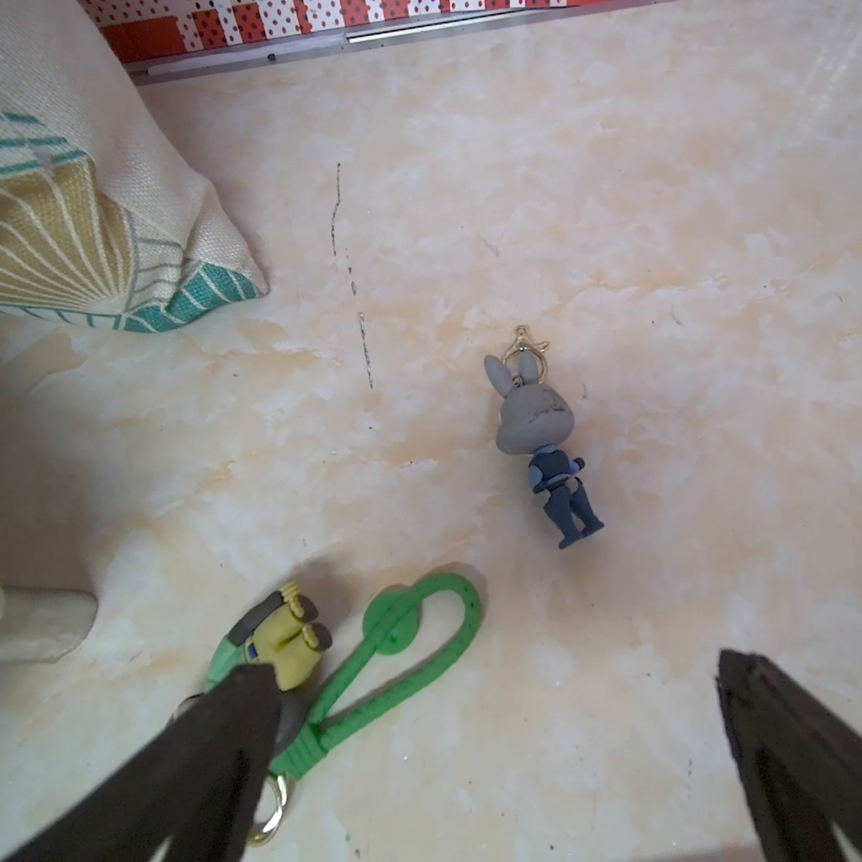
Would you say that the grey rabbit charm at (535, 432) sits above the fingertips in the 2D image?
Yes.
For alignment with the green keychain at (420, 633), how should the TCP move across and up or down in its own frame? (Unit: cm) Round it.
To center the green keychain at (420, 633) on the tool axis, the gripper moves 3 centimeters left and 7 centimeters down.
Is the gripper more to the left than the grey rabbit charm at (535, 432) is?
yes
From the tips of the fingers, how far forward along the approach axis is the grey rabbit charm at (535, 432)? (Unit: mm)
The grey rabbit charm at (535, 432) is 116 millimeters ahead.
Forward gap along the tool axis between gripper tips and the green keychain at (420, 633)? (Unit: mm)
Roughly 78 millimeters ahead of the tips.
